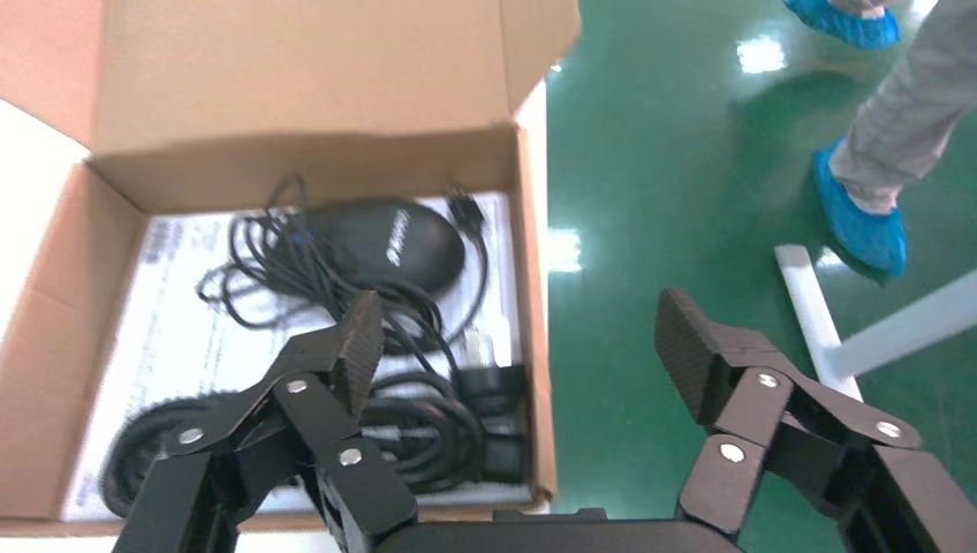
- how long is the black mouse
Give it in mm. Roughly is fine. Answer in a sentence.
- I'd put the black mouse at 96 mm.
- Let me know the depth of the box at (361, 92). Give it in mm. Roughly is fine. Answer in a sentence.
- Its depth is about 268 mm.
